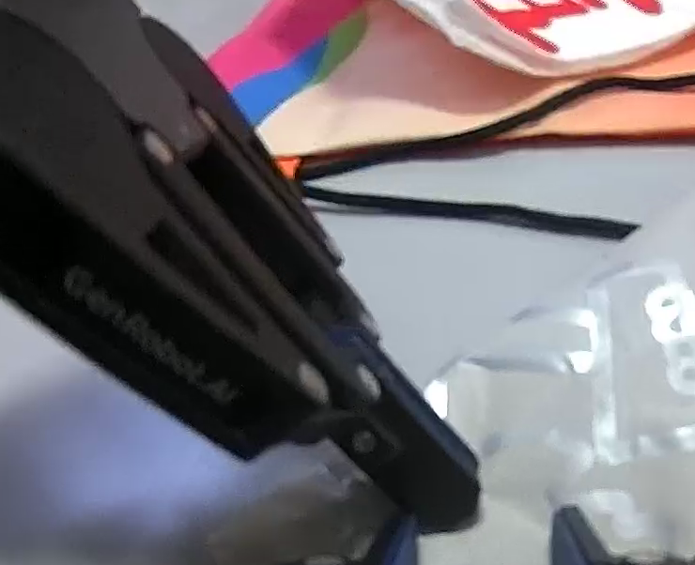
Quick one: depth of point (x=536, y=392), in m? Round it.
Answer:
0.18 m from the camera.
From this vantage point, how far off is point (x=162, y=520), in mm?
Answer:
Point (x=162, y=520) sits about 216 mm away.
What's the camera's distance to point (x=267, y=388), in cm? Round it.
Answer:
Point (x=267, y=388) sits about 11 cm away.
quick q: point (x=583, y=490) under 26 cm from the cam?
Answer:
yes
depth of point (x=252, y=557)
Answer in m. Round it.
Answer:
It's 0.16 m away.
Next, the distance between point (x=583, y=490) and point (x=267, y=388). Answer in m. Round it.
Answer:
About 0.09 m.
